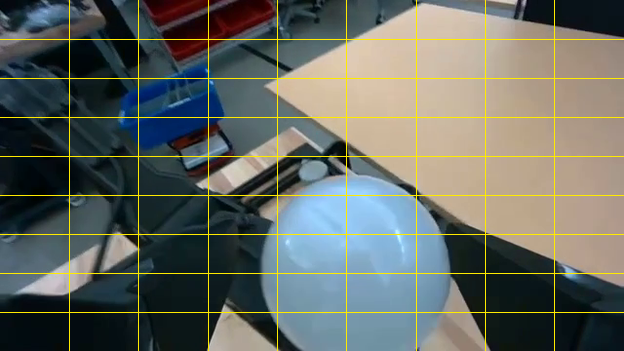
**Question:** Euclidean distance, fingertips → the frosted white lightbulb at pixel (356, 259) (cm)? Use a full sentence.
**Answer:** From the end effector fingertips to the frosted white lightbulb at pixel (356, 259) it is 2.2 centimetres.

